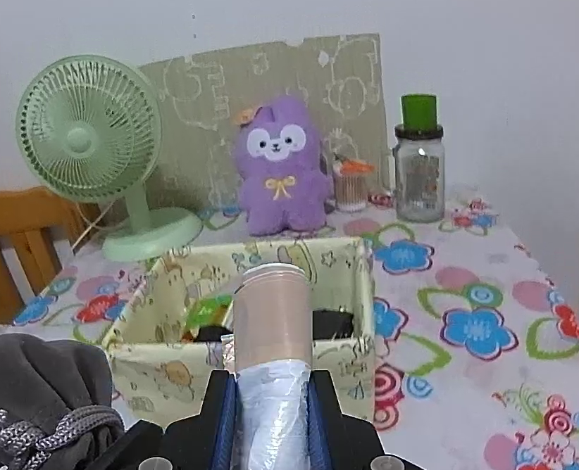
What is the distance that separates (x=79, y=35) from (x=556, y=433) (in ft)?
2.866

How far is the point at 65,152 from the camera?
514 mm

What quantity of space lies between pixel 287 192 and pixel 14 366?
21.42 inches

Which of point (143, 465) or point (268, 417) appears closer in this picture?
point (143, 465)

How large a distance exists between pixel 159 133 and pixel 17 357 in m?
0.484

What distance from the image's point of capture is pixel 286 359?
0.370 ft

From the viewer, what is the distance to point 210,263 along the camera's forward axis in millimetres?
417

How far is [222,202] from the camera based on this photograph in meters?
0.793

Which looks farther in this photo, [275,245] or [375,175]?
[375,175]

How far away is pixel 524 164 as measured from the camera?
0.722 metres

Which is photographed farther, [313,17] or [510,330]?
[313,17]

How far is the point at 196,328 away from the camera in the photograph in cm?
34.0

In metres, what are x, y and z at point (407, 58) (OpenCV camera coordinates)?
(0.198, -0.297, 0.665)

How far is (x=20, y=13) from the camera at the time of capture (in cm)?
63.2

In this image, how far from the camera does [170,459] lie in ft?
0.257

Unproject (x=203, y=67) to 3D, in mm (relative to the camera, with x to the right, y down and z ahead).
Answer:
(-143, -288, 691)

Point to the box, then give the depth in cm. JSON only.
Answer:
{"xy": [166, 364], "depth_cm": 27.9}

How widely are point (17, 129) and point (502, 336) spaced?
2.160 ft
